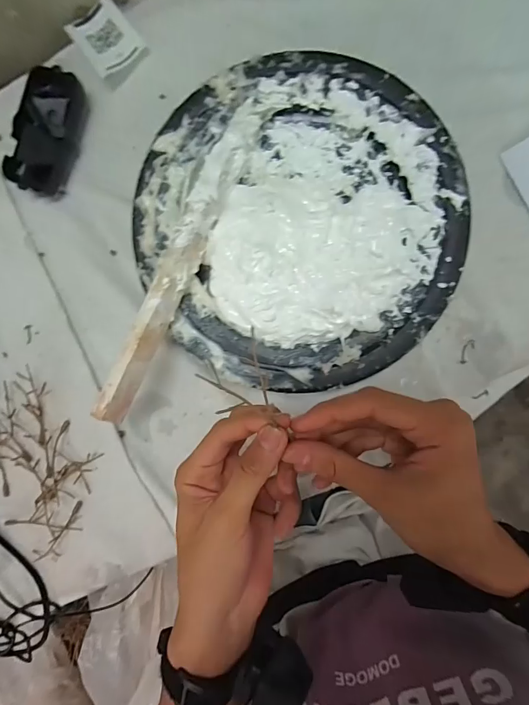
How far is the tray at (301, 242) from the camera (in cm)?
32.5
